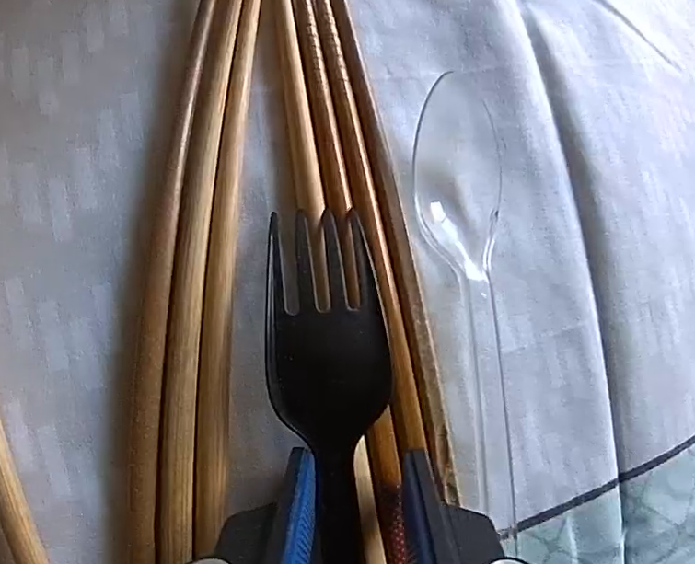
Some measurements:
Nearer to camera: the point at (674,239), or the point at (425,250)? Answer in JSON.

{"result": "point at (425,250)"}

If I'm looking through this camera, how far away is the point at (265,271) (cm)? Answer in JSON.

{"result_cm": 13.2}

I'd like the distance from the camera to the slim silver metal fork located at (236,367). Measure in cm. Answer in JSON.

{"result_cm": null}

At which pixel can you see the black plastic fork, and how far away, in cm? Answer in JSON.

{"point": [327, 352], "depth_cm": 12.1}

Point to a cloth-covered table. Answer in JSON.

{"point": [636, 185]}

